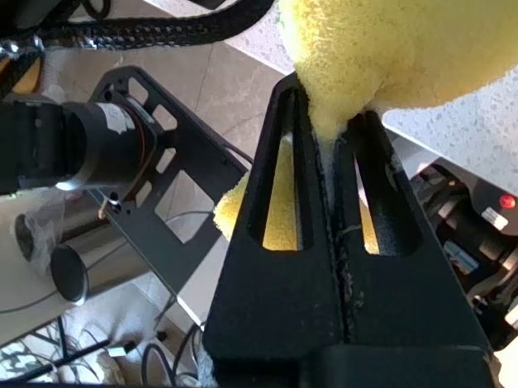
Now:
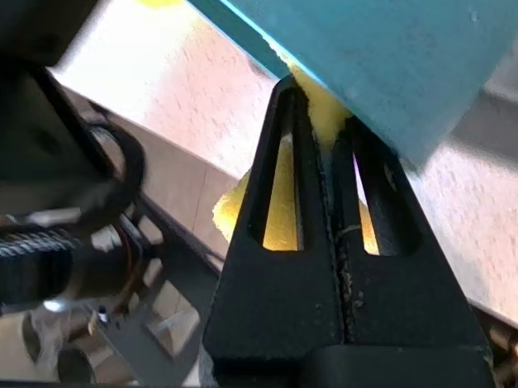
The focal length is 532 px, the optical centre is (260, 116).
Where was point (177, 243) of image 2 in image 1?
[193, 132]
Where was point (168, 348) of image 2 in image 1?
[179, 236]
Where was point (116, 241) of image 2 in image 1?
[130, 126]
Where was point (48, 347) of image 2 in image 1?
[41, 246]
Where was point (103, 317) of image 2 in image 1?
[114, 203]
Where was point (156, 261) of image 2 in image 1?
[170, 150]
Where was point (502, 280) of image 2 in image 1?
out of view
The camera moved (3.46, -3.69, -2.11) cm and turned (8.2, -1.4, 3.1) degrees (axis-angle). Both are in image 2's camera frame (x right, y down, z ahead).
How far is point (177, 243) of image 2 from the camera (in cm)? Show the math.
In image 1: (193, 132)
Lens distortion: small
Corrected for the turn = (193, 132) rotated by (-8.2, 1.4, -3.1) degrees = (208, 212)
Shift in x = 208 - 177 = 31 px
Pixels from centre = 208 - 260 = -52 px
Depth = (focal length * move right - pixels from centre * move ahead) / shift = (532 * 3.46 - (-52) * (-2.11)) / 31 = (1840.72 - 109.72) / 31 = 1731 / 31 = 55.8 cm
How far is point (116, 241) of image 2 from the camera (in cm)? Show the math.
In image 1: (130, 126)
Lens distortion: small
Corrected for the turn = (130, 126) rotated by (-8.2, 1.4, -3.1) degrees = (145, 209)
Shift in y = 209 - 241 = -32 px
Pixels from centre = 209 - 116 = 93 px
Depth = (focal length * move down - pixels from centre * move ahead) / shift = (532 * (-3.69) - 93 * (-2.11)) / (-32) = (-1963.08 - (-196.23)) / (-32) = -1766.85 / (-32) = 55.2 cm
